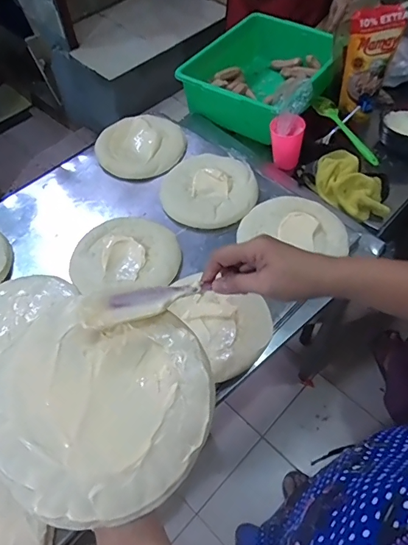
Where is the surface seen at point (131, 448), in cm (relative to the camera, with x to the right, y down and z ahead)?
(-6.3, 15.4, 36.4)

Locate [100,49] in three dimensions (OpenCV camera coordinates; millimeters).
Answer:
(-477, -1023, 1913)

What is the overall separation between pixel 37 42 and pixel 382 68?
1.882m

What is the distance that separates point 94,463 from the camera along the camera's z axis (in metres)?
0.356

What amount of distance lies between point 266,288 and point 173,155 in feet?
2.034

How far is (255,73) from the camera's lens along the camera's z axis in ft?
4.289

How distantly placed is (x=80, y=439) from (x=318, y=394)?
4.087 feet

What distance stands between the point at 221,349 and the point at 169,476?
12.00 inches

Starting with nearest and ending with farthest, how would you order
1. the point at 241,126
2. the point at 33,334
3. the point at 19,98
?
the point at 33,334
the point at 241,126
the point at 19,98

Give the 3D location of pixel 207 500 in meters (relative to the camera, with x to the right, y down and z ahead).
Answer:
(0.012, 0.694, 1.267)

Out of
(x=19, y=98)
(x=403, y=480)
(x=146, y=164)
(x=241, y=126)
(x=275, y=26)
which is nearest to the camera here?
(x=403, y=480)

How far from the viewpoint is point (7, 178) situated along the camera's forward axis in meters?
2.062

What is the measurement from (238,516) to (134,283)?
0.904 m

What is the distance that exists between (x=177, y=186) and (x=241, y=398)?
0.847m

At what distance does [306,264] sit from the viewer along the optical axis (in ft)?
1.334

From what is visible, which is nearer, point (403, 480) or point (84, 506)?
point (403, 480)

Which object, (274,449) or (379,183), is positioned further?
(274,449)

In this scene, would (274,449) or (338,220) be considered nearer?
(338,220)

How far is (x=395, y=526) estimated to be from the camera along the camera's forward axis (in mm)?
213

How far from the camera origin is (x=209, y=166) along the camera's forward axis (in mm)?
899

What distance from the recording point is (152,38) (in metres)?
1.920

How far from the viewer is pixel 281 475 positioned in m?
1.306

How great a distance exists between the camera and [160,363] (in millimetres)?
398
